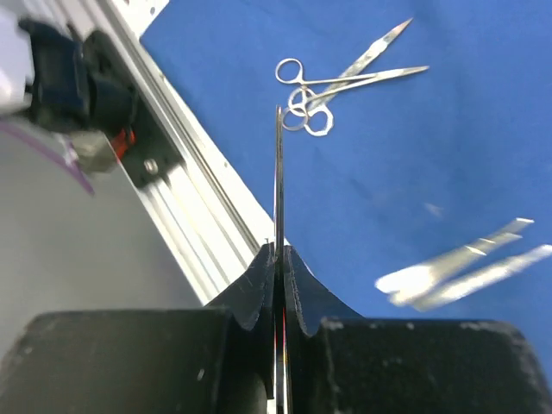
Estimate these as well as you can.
* **nearest pick (pixel <222, 18>, pixel <495, 269>):** pixel <495, 269>
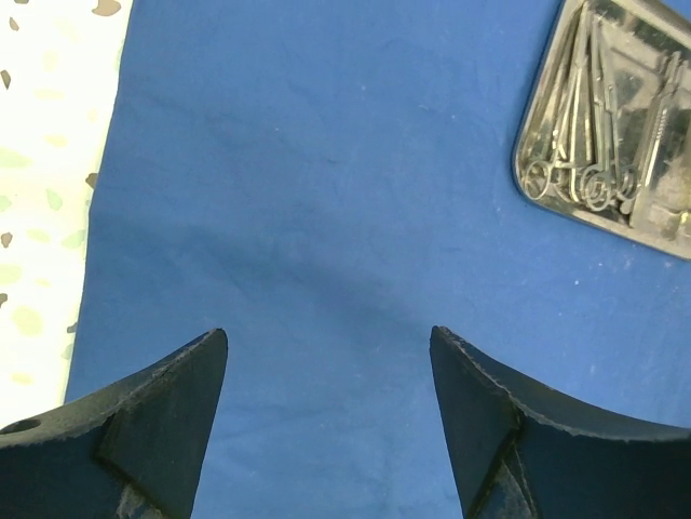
* **nearest pick (pixel <483, 264>, pixel <663, 422>):** pixel <483, 264>
